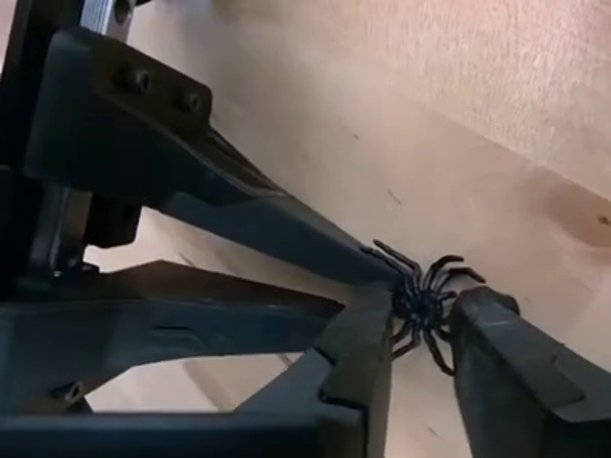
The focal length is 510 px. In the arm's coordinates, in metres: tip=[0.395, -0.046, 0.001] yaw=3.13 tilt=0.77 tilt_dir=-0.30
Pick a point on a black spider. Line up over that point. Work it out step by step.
Black spider: pixel (421, 295)
Going straight down, the gripper lands at: (431, 311)
Error right in the image ≈ -0.002 m
Error up in the image ≈ 0.003 m
Image right, in the arm's axes = (cos(yaw), sin(yaw)) = (cos(3.13), sin(3.13)) = (-1.000, 0.012)
Image up, in the arm's axes = (-sin(yaw), cos(yaw)) = (-0.012, -1.000)
Move = error right × image right + error up × image up = -0.002 × (-1.000, 0.012) + 0.003 × (-0.012, -1.000) = (0.002, -0.003) m
Goal = tip + move = (0.395, -0.046) + (0.002, -0.003) = (0.397, -0.049) m
Distance to move = √(0.002² + (-0.003)²) = 0.004 m
Lined up before the move (within 0.02 m)? 0.004 < 0.02, so yes
